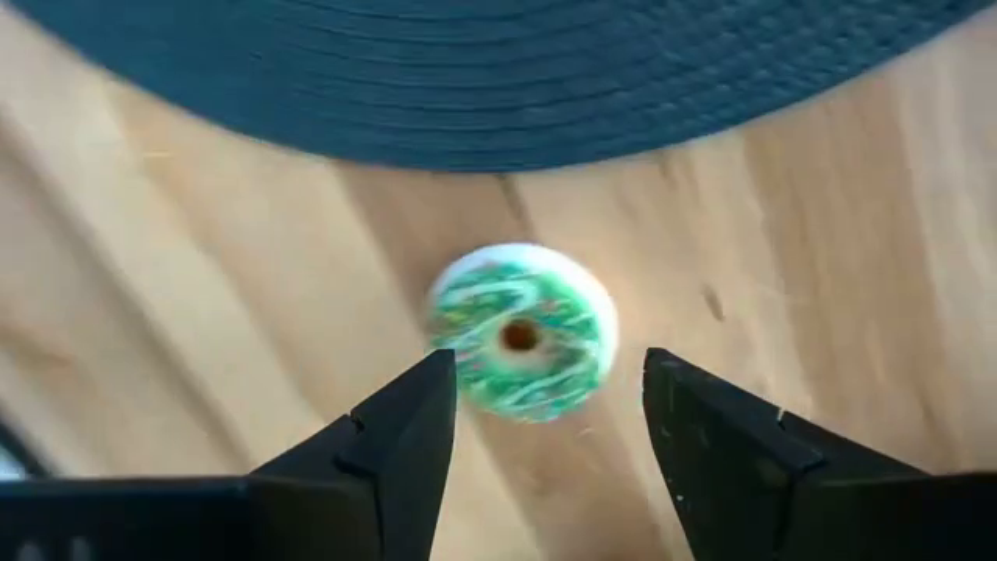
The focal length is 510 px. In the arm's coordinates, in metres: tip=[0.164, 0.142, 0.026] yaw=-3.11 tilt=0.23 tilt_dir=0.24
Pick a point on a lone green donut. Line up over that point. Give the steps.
Lone green donut: pixel (522, 331)
Going straight down, the gripper lands at: (568, 326)
Offset right in the image ≈ -0.013 m
Offset up in the image ≈ -0.005 m
Image right, in the arm's axes = (cos(yaw), sin(yaw)) = (cos(-3.11), sin(-3.11)) = (-1.000, -0.032)
Image up, in the arm's axes = (-sin(yaw), cos(yaw)) = (0.032, -1.000)
Move = offset right × image right + offset up × image up = -0.013 × (-1.000, -0.032) + (-0.005) × (0.032, -1.000) = (0.013, 0.005) m
New position = tip + move = (0.164, 0.142) + (0.013, 0.005) = (0.177, 0.147) m
Distance to move = √(0.013² + 0.005²) = 0.014 m
Already lined up (within 0.02 m)? 0.014 < 0.02, so yes
